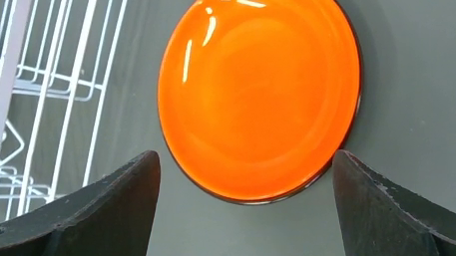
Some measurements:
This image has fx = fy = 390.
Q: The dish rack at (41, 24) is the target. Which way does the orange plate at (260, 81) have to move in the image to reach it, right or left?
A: left
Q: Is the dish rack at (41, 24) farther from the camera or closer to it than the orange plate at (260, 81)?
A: farther
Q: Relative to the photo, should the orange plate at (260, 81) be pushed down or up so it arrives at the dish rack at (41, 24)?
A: up
